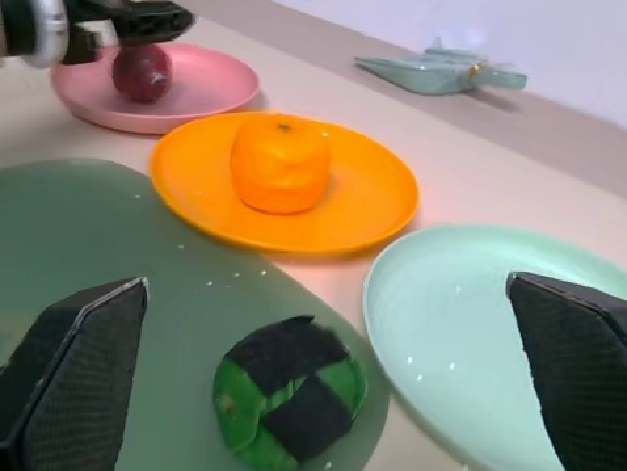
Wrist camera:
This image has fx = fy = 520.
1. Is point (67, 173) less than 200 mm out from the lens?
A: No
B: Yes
A
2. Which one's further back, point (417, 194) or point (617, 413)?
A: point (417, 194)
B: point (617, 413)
A
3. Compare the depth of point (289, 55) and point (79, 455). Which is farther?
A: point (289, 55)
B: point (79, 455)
A
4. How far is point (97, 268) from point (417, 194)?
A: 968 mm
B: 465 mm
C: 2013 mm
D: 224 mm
D
